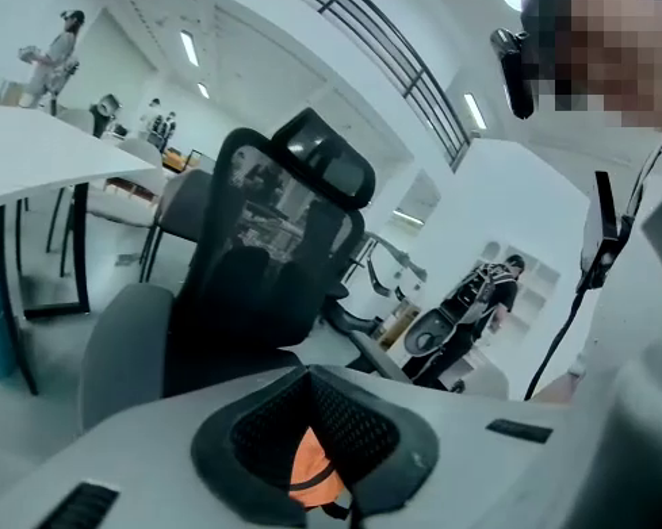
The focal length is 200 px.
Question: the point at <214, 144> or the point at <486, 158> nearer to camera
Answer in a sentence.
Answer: Measured from the camera, the closer of the point at <214, 144> and the point at <486, 158> is the point at <486, 158>.

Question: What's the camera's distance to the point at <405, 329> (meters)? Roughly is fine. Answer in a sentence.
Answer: Relative to the camera, the point at <405, 329> sits at a depth of 2.3m.

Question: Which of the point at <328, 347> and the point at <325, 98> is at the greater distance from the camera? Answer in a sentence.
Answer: Depth comparison of the point at <328, 347> and the point at <325, 98>: the farther is the point at <325, 98>.

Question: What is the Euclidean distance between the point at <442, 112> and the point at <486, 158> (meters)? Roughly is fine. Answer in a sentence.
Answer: A string stretched from the point at <442, 112> to the point at <486, 158> would measure 1.0m.

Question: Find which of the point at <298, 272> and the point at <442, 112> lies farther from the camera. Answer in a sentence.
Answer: Of the point at <298, 272> and the point at <442, 112>, the one with the larger depth is the point at <442, 112>.

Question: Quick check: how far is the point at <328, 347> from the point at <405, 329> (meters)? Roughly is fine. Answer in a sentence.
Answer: The straight-line distance between the point at <328, 347> and the point at <405, 329> is 1.1m.

